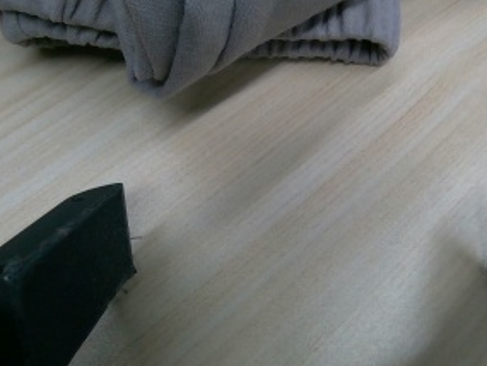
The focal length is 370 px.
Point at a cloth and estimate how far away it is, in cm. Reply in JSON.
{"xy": [188, 17], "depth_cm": 7.3}
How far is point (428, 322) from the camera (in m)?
0.092
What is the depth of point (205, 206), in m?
0.105
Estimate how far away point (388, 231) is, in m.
0.102
